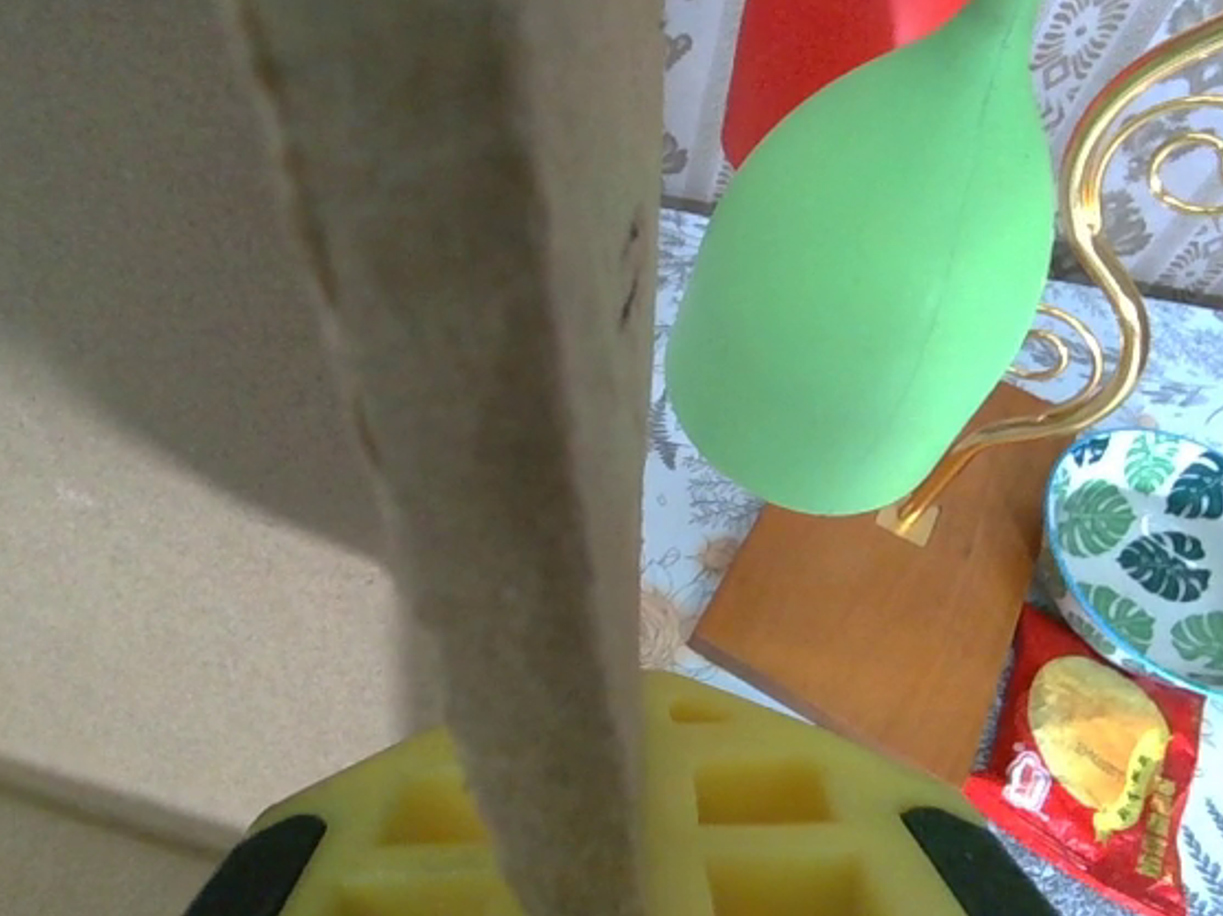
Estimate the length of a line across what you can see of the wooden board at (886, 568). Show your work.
Actual size ≈ 12.0 cm
Opposite edges: (756, 522), (1017, 614)
Size in the image = √((1017 - 756)² + (614 - 522)²) = 277 px
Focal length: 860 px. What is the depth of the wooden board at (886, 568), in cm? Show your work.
Depth = focal length × actual size / size in the image = 860 × 12.0 / 277 = 37.3 cm
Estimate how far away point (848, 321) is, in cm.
17.7
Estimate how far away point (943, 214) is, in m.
0.162
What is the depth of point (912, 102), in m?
0.158
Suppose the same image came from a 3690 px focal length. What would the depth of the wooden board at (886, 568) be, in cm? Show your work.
Depth = focal length × actual size / size in the image = 3690 × 12.0 / 277 = 159.9 cm
